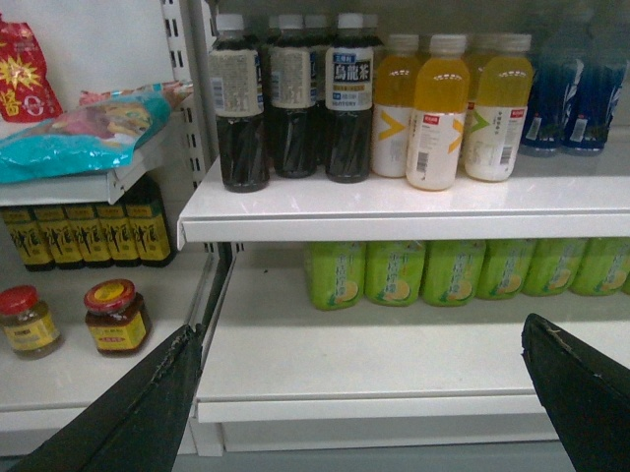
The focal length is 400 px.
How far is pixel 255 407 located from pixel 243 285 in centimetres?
27.9

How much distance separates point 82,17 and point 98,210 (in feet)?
1.109

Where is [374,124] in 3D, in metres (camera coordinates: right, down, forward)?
(0.074, -0.166, 0.549)

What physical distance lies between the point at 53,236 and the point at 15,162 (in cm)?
45.4

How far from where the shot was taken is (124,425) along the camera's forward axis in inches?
2.70

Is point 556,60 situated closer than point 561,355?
No

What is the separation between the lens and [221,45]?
0.458 metres

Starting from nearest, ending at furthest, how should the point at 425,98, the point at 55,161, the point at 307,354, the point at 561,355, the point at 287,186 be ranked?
the point at 561,355 → the point at 55,161 → the point at 425,98 → the point at 287,186 → the point at 307,354

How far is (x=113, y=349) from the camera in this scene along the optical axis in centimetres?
62.1

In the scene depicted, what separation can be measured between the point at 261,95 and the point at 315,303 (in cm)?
37.7

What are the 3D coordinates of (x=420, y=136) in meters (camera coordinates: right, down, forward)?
(0.126, -0.137, 0.502)

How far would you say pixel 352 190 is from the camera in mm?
544

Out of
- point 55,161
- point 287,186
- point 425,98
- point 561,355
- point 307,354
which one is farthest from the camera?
point 307,354

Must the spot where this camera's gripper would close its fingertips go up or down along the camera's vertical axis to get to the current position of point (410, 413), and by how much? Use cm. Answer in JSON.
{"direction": "down", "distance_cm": 22.7}

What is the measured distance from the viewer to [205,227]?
482mm

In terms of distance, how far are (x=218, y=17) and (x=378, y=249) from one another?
0.407 meters

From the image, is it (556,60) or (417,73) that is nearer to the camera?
(417,73)

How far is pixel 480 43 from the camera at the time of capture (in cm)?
51.2

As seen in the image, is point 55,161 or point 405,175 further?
point 405,175

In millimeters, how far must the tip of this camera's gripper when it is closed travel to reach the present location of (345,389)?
520

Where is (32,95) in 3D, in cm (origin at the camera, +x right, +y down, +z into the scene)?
(-48.4, -24.9, 66.5)

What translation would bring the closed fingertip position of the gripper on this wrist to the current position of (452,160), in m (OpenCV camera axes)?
(0.160, -0.130, 0.412)

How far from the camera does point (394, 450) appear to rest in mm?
686

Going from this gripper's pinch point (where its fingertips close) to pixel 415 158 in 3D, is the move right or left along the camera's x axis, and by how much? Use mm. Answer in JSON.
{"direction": "right", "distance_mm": 115}

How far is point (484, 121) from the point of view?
0.525 metres

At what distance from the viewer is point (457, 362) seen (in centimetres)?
62.1

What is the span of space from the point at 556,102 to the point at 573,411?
2.231ft
